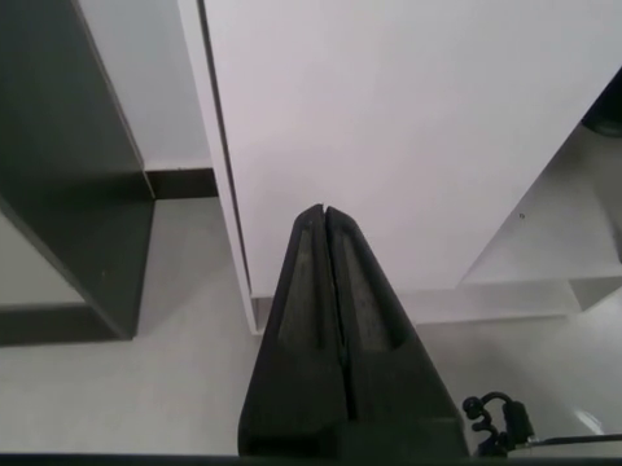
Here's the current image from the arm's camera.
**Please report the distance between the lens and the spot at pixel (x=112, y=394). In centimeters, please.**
46.5 centimeters.

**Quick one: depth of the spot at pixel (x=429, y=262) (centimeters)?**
38.2 centimeters.

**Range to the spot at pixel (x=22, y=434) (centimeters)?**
43.7 centimeters.

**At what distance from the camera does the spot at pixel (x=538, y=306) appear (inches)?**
21.2 inches.

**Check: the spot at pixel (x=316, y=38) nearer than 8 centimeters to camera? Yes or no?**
No.

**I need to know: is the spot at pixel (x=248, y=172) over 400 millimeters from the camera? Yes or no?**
No.

